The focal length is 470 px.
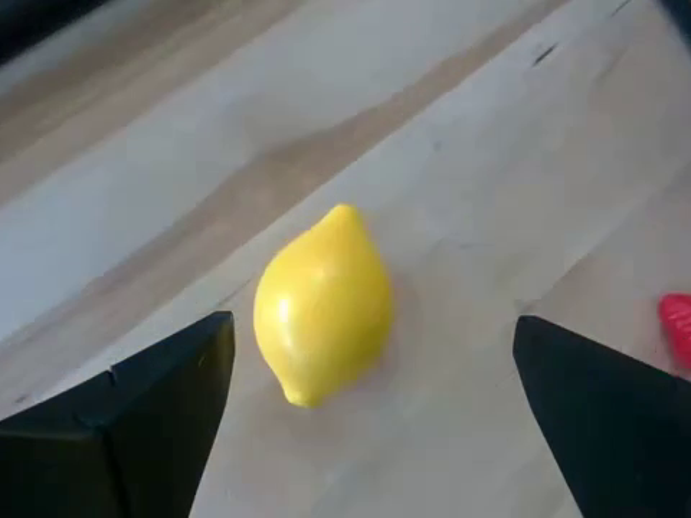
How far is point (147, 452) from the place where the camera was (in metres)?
0.066

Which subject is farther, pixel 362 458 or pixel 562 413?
pixel 362 458

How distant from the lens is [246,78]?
172 millimetres

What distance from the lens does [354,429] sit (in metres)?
0.171

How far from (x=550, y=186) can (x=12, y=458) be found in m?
0.199

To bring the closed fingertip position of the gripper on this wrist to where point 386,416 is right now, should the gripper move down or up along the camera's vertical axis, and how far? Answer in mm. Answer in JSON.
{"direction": "down", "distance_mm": 39}

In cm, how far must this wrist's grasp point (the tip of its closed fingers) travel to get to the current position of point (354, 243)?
4.3

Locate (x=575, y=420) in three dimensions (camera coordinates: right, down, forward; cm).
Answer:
(4.2, 3.0, 8.5)

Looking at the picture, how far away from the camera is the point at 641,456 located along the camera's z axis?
0.230 ft

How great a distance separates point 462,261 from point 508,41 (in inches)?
3.76

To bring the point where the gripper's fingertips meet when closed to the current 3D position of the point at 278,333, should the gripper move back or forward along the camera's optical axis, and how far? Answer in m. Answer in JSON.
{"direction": "forward", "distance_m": 0.026}

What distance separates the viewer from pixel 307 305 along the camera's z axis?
5.32 inches

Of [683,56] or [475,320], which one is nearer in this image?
[475,320]

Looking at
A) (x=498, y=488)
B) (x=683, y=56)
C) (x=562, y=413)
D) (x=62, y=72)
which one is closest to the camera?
(x=562, y=413)

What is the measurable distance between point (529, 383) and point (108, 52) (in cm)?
17.1

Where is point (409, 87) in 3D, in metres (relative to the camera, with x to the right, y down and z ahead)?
(0.025, -0.068, 0.185)

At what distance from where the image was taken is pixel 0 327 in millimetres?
149

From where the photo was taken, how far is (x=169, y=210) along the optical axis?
16.3 centimetres

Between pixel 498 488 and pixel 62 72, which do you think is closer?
pixel 62 72

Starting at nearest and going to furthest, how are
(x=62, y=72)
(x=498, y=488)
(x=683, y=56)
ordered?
(x=62, y=72)
(x=498, y=488)
(x=683, y=56)

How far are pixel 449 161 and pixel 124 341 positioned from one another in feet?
0.453

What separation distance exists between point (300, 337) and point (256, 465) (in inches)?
2.37

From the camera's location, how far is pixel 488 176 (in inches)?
7.47

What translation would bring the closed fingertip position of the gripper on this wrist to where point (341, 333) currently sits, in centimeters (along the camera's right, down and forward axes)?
(-0.9, 0.2, 2.7)

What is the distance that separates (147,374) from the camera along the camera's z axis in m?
0.073

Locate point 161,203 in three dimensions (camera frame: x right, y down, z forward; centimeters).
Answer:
(-6.5, -1.9, 16.3)

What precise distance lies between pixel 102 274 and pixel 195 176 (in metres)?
0.046
